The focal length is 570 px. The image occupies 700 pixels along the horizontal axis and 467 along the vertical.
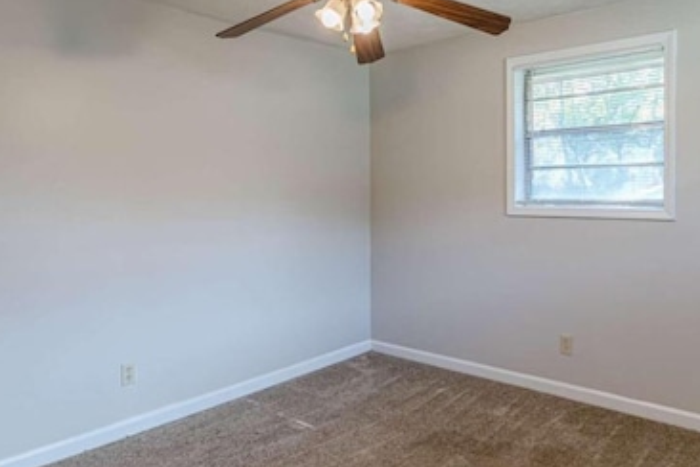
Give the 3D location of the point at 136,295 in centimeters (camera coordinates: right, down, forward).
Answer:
(-115, 33, 327)

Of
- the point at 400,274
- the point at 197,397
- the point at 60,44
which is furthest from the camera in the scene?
the point at 400,274

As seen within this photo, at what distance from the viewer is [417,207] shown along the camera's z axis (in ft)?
13.8

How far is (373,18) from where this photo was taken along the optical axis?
1976 millimetres

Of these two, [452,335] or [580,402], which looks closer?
[580,402]

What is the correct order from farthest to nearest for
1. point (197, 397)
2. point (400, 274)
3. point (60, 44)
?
point (400, 274) > point (197, 397) > point (60, 44)

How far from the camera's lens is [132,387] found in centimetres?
329

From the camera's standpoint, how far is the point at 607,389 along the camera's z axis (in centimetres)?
331

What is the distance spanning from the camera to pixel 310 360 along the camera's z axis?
13.7 feet

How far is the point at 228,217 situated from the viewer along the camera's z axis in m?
3.64

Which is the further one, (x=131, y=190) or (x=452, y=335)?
(x=452, y=335)

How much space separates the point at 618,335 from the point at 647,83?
1.47 meters

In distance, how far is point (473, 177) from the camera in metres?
3.85

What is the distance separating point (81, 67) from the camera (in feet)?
9.74

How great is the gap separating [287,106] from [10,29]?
165 cm

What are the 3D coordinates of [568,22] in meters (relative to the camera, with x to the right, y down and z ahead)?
(1.33, -1.28, 3.25)

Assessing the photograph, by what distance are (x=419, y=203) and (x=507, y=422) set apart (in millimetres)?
1658

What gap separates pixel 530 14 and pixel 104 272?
2.82 metres

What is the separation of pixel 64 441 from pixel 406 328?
2.29 meters

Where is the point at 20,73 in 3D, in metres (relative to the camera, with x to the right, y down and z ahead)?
(-1.54, -0.76, 2.78)

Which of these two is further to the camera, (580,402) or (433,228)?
(433,228)

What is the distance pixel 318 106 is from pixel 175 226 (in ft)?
4.52

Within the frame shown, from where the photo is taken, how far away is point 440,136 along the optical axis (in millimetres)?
3999
